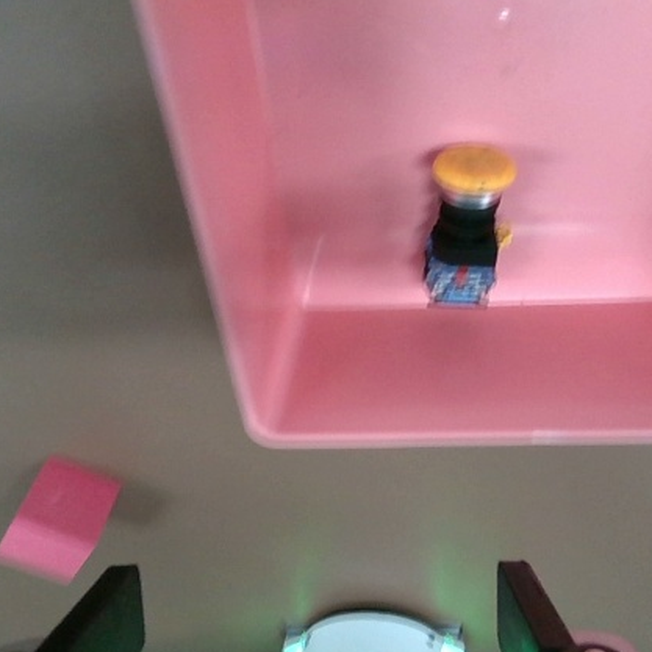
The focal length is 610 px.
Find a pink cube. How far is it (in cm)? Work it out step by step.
Location: (58, 515)
Endpoints: (33, 572), (85, 468)
Span in pixels = √((85 - 33)² + (572 - 468)²) = 116 px
Real span ≈ 8.6 cm
Distance = focal length × real span / span in pixels = 610 × 8.6 / 116 = 45.2 cm
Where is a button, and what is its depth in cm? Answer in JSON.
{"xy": [469, 224], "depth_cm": 29.4}
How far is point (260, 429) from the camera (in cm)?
29.4
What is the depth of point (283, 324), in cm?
34.0
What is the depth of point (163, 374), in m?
0.409
